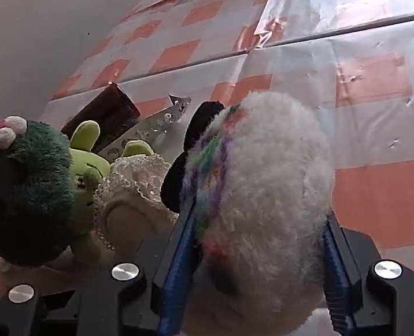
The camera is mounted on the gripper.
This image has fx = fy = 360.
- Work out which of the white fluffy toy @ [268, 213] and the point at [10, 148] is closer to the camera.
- The white fluffy toy @ [268, 213] is nearer.
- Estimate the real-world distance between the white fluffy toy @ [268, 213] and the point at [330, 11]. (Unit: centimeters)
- Around 30.8 centimeters.
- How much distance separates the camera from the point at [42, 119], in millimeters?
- The point at [42, 119] sits about 488 millimeters away.
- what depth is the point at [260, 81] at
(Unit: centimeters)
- 29.8 centimeters from the camera.
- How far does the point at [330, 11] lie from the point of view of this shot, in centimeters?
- 32.6 centimeters from the camera.
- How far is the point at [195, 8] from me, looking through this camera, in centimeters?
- About 50.4 centimeters from the camera.
